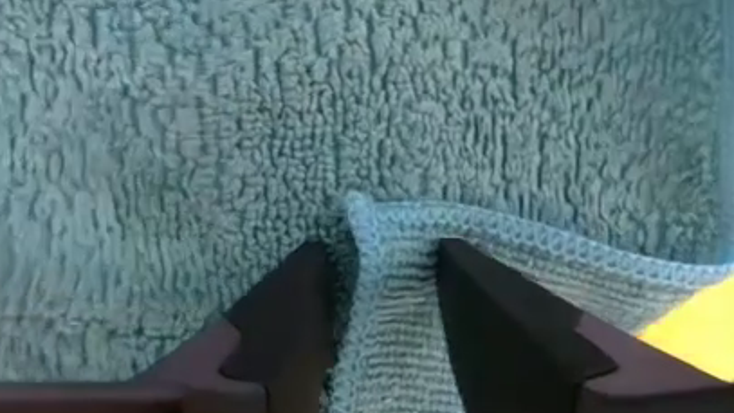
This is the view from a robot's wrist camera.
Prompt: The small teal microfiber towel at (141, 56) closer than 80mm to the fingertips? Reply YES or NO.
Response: YES

